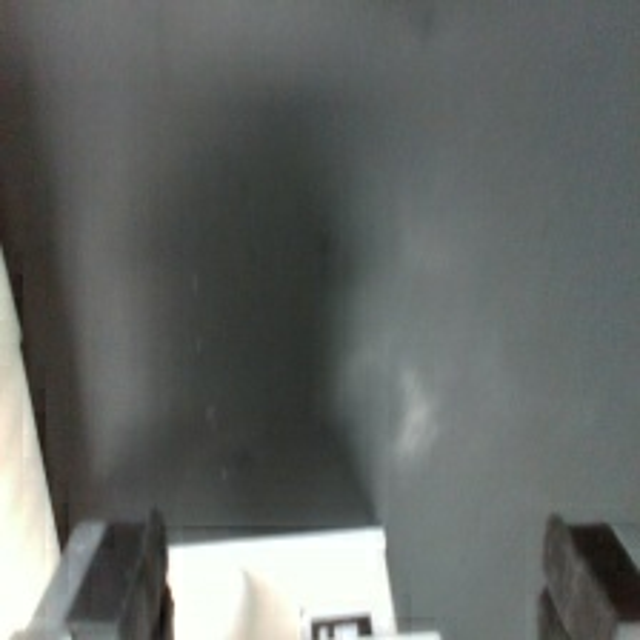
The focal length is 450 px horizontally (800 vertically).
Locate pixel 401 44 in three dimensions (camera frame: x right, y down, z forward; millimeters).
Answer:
(21, -41, 121)

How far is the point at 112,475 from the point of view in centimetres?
15.2

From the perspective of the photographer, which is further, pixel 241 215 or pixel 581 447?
pixel 581 447

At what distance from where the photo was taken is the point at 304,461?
15.8 centimetres

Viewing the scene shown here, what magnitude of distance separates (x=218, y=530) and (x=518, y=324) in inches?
4.40

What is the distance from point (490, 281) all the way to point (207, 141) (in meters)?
0.09

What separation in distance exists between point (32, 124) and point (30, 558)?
74 mm

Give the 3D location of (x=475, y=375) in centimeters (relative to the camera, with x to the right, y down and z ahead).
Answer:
(5.2, 1.2, 15.5)

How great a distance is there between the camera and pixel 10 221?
12.4 cm

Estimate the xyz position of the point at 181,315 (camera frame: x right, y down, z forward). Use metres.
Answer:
(-0.044, 0.000, 0.138)

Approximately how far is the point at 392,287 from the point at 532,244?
0.04m

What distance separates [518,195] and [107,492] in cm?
14.4

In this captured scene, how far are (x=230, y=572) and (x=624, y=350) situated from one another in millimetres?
147

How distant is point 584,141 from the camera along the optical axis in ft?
0.44

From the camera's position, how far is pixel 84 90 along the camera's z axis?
0.383 feet

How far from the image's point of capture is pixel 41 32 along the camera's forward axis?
11.2cm

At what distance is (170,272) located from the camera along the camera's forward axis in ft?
0.44

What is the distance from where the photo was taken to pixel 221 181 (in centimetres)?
12.7

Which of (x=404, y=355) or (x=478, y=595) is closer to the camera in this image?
(x=404, y=355)

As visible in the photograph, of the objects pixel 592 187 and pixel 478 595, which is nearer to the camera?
pixel 592 187

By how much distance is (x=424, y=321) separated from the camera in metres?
0.15
